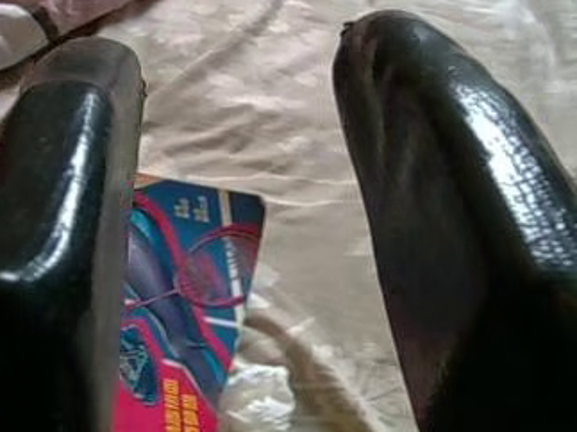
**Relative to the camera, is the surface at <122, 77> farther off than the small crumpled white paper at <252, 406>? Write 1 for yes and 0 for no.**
0

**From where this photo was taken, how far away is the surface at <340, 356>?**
36.7 cm

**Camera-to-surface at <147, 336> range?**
34.6 cm

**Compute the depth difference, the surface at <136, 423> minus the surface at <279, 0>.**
-21.3 cm

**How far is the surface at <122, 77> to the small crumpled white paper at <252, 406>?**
25.8 cm

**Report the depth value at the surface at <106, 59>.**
8.0 cm

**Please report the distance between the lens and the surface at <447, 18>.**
54.9 cm

